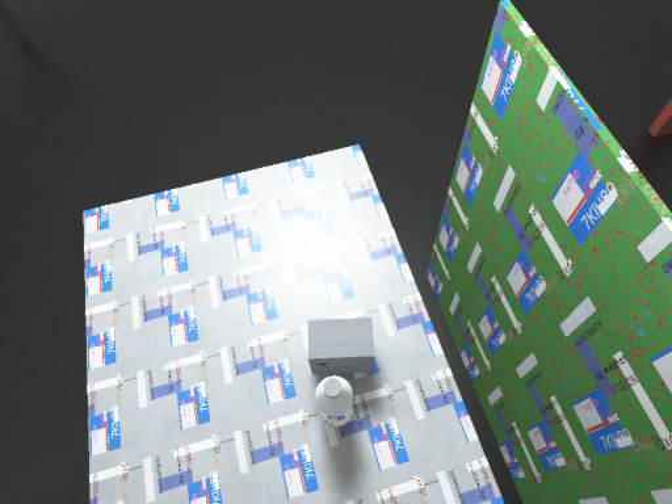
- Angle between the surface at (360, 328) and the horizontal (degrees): 0°
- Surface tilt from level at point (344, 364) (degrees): 90°
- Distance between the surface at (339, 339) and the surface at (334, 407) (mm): 132mm
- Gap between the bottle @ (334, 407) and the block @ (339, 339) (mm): 38mm
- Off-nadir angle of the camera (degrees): 30°
